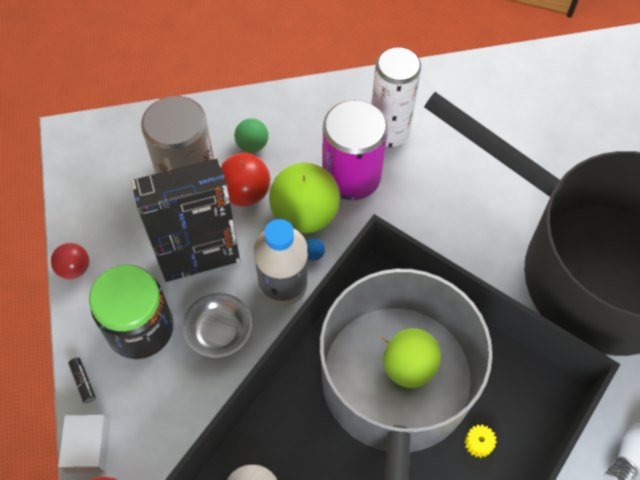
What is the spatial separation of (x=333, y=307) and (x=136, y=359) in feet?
0.78

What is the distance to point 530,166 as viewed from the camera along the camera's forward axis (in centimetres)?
87.1

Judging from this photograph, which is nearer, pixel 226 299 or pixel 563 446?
pixel 563 446

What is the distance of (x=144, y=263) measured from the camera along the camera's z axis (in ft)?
3.11

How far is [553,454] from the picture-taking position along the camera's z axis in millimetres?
839

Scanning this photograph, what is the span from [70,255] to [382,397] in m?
0.38

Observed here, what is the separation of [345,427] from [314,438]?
0.04 m

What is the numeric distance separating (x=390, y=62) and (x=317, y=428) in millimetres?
416

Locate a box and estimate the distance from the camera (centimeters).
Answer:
(188, 219), 83.0 centimeters

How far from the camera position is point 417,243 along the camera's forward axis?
878 millimetres

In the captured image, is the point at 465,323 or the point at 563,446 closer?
the point at 563,446

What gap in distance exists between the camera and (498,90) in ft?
3.51

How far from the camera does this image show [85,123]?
104.0 centimetres

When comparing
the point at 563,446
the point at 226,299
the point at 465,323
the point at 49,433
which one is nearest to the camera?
the point at 563,446

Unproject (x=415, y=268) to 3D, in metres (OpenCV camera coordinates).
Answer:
(0.109, 0.033, 0.921)

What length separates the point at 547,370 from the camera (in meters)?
0.89

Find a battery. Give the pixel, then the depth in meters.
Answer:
[82,380], 0.866 meters

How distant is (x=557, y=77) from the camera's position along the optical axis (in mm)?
1082

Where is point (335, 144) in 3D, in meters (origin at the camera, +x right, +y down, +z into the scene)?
(0.017, -0.106, 0.898)
